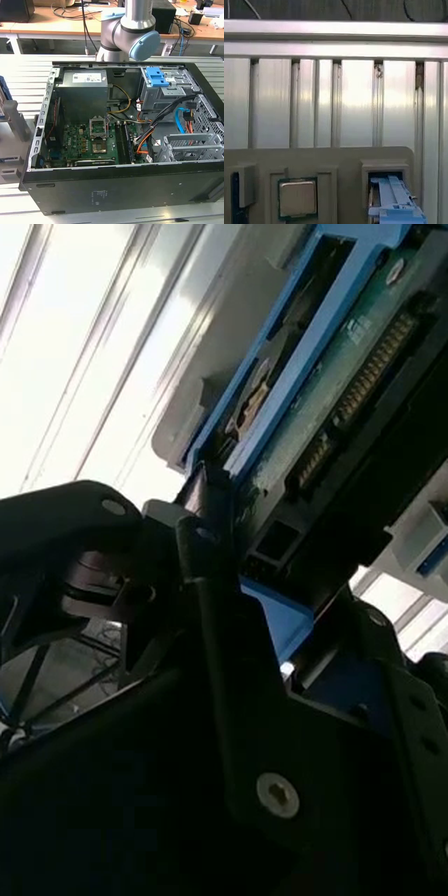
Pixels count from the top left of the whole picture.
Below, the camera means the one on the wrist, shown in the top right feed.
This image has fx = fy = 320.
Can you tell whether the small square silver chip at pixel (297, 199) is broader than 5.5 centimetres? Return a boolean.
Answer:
False
